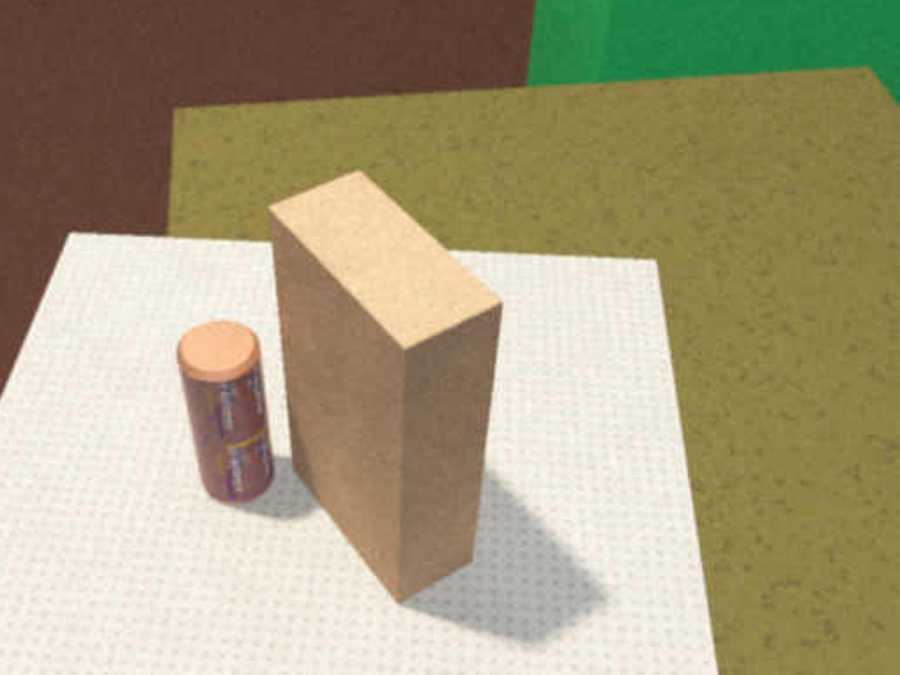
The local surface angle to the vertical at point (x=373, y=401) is 0 degrees.
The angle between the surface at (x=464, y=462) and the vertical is 0 degrees.
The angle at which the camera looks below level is 45 degrees.
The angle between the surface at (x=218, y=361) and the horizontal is 1 degree.
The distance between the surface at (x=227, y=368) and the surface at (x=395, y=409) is 14 cm.
